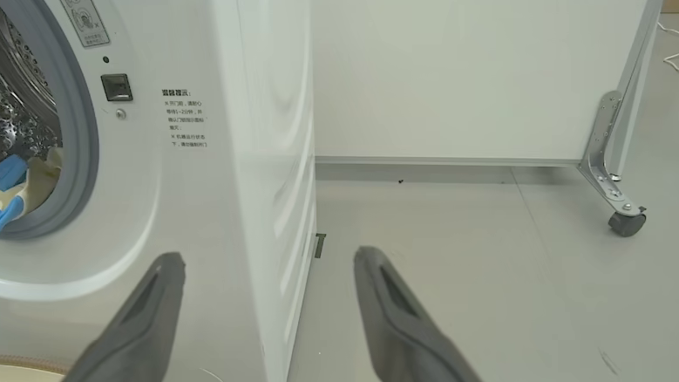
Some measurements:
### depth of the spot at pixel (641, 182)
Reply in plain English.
The image puts the spot at pixel (641, 182) at a depth of 109.1 cm.

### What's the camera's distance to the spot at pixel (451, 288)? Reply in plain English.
Measured from the camera, the spot at pixel (451, 288) is 80.4 cm away.

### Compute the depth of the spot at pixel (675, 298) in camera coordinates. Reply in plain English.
The depth of the spot at pixel (675, 298) is 78.8 cm.

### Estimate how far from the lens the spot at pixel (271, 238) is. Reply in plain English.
The spot at pixel (271, 238) sits 47.2 cm from the camera.

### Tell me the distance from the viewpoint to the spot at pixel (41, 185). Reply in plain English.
The distance from the camera to the spot at pixel (41, 185) is 42.5 cm.

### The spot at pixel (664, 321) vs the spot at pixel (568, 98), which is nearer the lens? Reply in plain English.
In the comparison between the spot at pixel (664, 321) and the spot at pixel (568, 98), the closer to the camera is the spot at pixel (664, 321).

